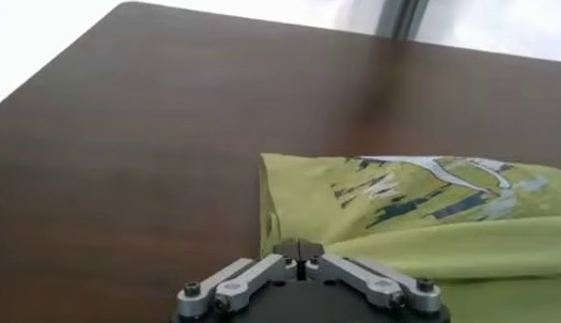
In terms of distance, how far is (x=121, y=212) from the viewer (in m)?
0.259

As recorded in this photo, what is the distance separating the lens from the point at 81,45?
46.5 cm

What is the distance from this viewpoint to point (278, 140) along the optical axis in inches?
14.15

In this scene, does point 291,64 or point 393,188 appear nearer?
point 393,188

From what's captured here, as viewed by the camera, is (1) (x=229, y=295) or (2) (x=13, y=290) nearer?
(1) (x=229, y=295)

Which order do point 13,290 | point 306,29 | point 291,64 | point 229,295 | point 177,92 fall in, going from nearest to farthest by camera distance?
point 229,295, point 13,290, point 177,92, point 291,64, point 306,29

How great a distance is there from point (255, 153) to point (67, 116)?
18.7cm

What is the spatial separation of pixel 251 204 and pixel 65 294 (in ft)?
0.447

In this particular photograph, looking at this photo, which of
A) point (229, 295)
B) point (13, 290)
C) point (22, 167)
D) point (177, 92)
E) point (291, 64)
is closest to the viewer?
point (229, 295)

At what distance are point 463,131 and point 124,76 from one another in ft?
1.344

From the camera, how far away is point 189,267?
0.754 ft

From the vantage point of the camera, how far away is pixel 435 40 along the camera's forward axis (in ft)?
2.684

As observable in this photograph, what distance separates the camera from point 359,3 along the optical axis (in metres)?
0.764

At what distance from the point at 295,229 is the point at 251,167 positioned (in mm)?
77

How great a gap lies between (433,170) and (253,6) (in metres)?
0.598

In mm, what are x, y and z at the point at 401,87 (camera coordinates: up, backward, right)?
(103, -485, 167)

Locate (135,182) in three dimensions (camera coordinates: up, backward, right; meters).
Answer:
(-0.017, -0.285, -0.118)

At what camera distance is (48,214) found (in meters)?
0.248

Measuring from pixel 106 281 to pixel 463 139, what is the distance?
386 millimetres

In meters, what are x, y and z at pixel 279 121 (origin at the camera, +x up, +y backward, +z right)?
(0.044, -0.388, -0.001)

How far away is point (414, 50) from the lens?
589 mm

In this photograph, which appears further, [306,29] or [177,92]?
[306,29]

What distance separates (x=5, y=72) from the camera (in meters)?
0.848
